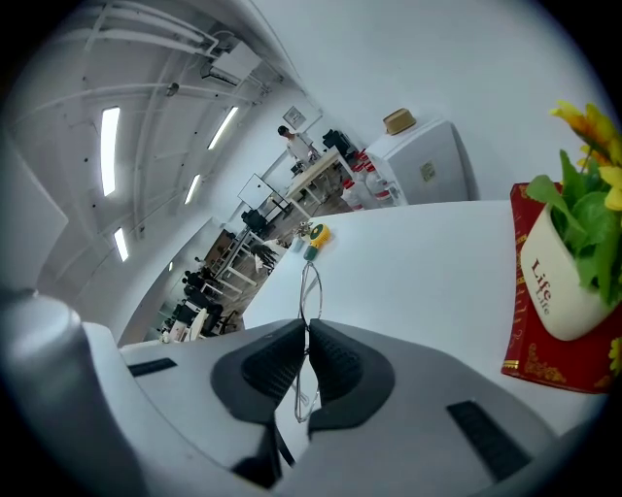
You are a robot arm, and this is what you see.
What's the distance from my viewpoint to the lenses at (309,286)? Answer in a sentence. The camera is separated from the lenses at (309,286) by 44.2 cm.
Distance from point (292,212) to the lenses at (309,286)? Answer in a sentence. As the crow flies, the lenses at (309,286) to point (292,212) is 456.0 cm.
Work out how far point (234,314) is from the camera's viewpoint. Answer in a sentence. Looking through the camera, point (234,314) is about 299.2 cm away.
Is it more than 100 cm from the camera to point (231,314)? Yes
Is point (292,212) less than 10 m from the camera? Yes
